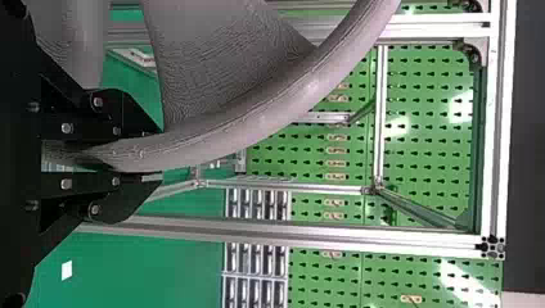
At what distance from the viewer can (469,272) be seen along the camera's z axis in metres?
1.014

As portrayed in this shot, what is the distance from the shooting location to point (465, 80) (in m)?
1.011

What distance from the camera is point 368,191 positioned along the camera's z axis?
60.2 centimetres

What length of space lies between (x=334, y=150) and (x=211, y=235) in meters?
0.859

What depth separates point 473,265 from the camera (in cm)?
101.3

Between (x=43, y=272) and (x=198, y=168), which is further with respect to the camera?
(x=198, y=168)

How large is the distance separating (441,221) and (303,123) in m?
0.808

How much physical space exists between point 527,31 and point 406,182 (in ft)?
2.390

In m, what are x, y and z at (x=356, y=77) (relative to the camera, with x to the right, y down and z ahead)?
(0.315, -0.301, 1.055)

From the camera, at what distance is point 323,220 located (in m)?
1.066

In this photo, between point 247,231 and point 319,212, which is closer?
point 247,231

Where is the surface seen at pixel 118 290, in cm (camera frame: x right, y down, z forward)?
(-23.1, 20.0, 40.9)

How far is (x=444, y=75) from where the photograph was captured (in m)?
1.020

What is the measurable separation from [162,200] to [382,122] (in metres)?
0.491

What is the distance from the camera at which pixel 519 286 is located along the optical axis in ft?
3.507

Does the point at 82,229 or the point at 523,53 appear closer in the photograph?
the point at 82,229

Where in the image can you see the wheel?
[257,121]

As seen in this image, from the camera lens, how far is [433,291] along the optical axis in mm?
1028
